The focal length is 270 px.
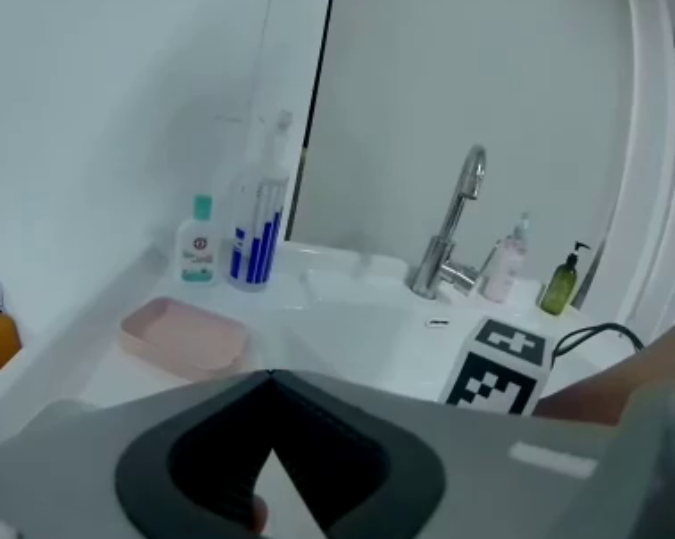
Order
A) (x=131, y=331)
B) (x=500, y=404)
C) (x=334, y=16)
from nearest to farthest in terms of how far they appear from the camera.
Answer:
(x=500, y=404) → (x=131, y=331) → (x=334, y=16)

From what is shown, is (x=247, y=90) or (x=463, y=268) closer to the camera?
(x=247, y=90)

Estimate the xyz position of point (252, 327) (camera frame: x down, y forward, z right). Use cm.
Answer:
(7.3, 31.7, -10.1)

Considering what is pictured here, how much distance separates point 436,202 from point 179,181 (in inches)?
24.40

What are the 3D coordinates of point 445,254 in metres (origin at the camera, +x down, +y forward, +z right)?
(-0.024, 0.476, 0.190)

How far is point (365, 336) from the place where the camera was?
1.393 ft

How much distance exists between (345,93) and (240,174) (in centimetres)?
33.0

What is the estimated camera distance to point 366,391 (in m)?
0.094

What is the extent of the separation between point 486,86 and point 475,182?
0.542 meters

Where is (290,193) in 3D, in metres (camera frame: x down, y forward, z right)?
(-0.126, 0.431, -0.076)

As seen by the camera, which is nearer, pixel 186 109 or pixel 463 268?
pixel 186 109

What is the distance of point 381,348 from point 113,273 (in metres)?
0.403

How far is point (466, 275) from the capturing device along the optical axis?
0.454m

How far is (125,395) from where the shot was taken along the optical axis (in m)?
0.163

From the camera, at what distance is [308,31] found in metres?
0.340

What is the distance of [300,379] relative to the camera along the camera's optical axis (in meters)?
0.101

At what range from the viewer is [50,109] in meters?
0.250

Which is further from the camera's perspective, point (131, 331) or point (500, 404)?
point (131, 331)

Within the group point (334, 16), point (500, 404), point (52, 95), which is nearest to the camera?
point (500, 404)

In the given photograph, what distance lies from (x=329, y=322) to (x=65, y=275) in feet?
1.735

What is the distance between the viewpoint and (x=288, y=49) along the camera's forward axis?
1.127 feet

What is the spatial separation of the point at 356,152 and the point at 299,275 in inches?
13.20

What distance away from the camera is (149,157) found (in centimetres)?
34.6
